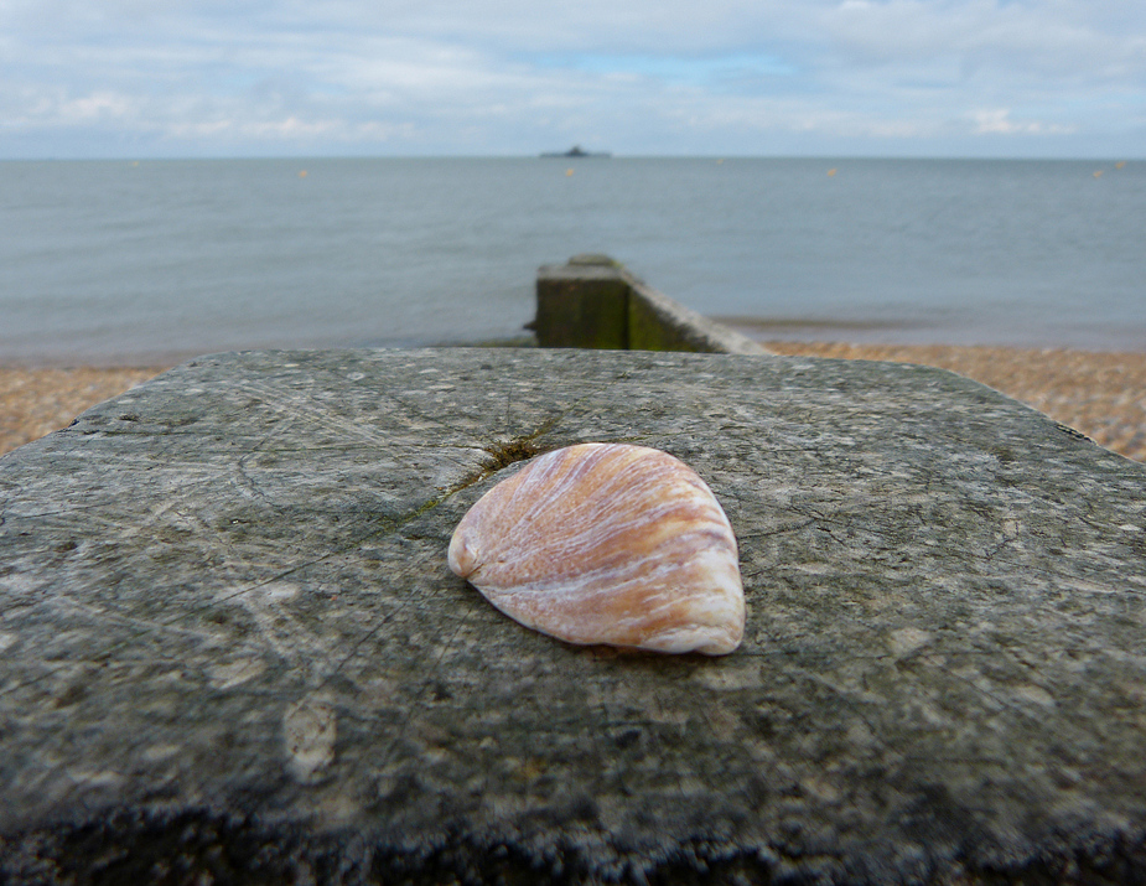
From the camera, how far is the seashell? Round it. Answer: Measured from the camera, the seashell is 11 centimetres away.
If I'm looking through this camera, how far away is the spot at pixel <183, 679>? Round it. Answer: The estimated depth of the spot at pixel <183, 679> from the camera is 10 centimetres.
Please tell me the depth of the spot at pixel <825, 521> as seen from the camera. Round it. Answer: The distance between the lens and the spot at pixel <825, 521> is 13 centimetres.
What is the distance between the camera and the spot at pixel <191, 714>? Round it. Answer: Along the camera's viewing axis, the spot at pixel <191, 714> is 10 centimetres out.
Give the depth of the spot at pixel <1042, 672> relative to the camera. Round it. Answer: The spot at pixel <1042, 672> has a depth from the camera of 11 centimetres.
